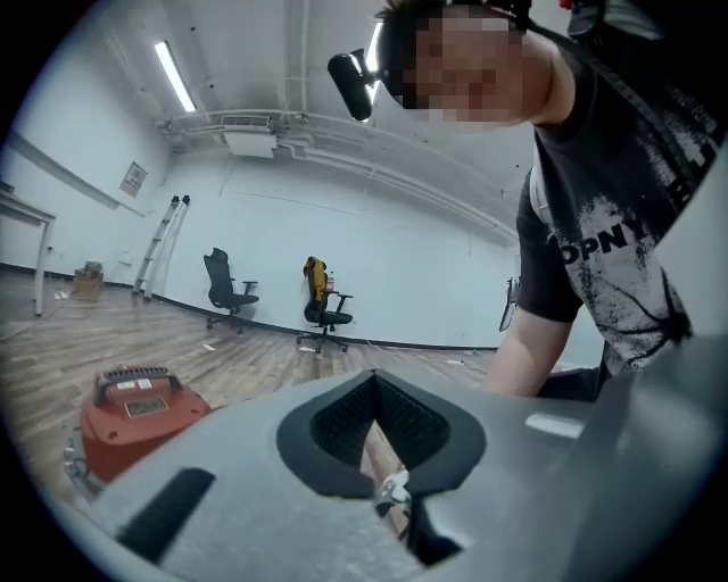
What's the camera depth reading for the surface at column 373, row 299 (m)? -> 2.75 m
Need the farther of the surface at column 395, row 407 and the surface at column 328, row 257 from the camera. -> The surface at column 328, row 257
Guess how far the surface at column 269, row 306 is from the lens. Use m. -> 2.43 m
